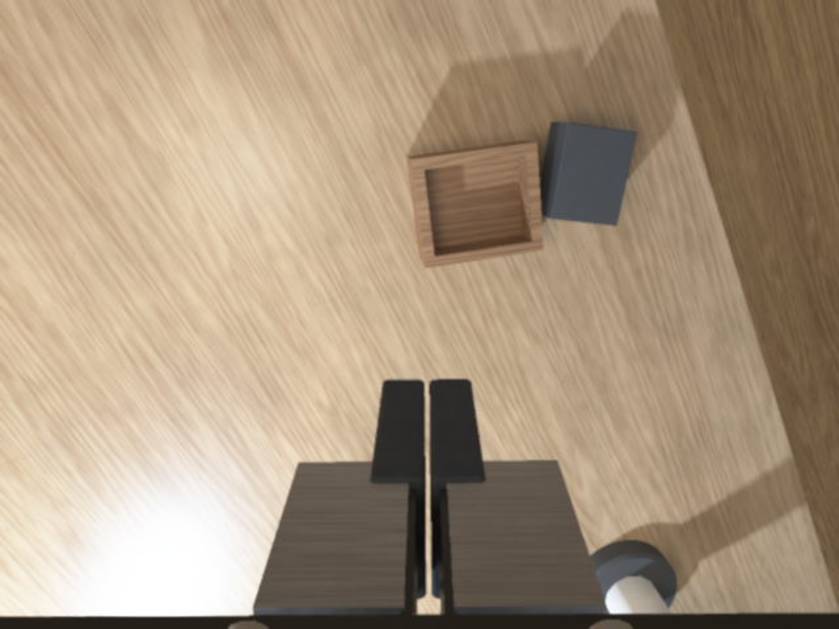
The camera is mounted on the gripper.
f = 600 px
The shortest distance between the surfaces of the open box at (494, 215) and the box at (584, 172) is 0.4 cm.
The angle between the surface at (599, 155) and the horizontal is 0 deg.
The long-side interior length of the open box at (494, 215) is 6.7 cm.
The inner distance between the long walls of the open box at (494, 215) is 5.7 cm.
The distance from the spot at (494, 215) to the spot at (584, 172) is 6.6 cm.
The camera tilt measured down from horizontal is 70 deg.
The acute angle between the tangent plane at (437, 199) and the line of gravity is 90 deg.
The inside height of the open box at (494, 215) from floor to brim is 2.4 cm.
